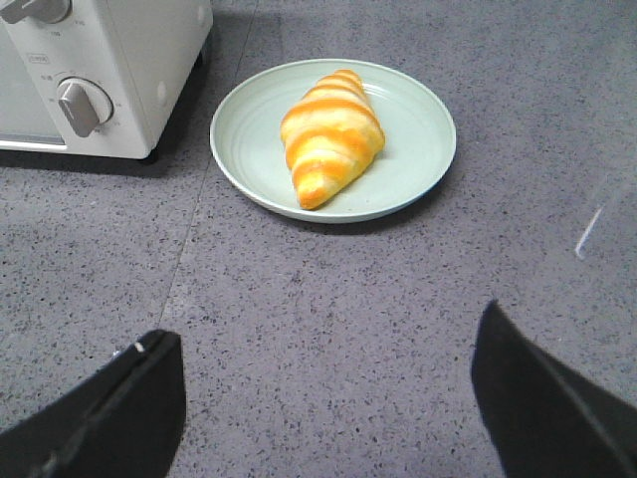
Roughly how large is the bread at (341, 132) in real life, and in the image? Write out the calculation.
Physical span ≈ 7.5 cm
Edges: (286, 156), (376, 118)
Apparent span = √((376 - 286)² + (156 - 118)²) = 98 px
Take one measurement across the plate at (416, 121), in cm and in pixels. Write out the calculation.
Physical span ≈ 19.2 cm
Edges: (210, 140), (455, 140)
Apparent span = 455 - 210 = 245 px
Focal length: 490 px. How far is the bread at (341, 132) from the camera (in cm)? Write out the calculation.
Distance = focal length · physical span / apparent span = 490 · 7.5 / 98 = 37.5 cm
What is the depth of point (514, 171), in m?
0.403
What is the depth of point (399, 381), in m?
0.289
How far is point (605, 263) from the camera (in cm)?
34.3
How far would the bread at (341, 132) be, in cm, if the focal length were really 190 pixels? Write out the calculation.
Distance = focal length · physical span / apparent span = 190 · 7.5 / 98 = 14.5 cm
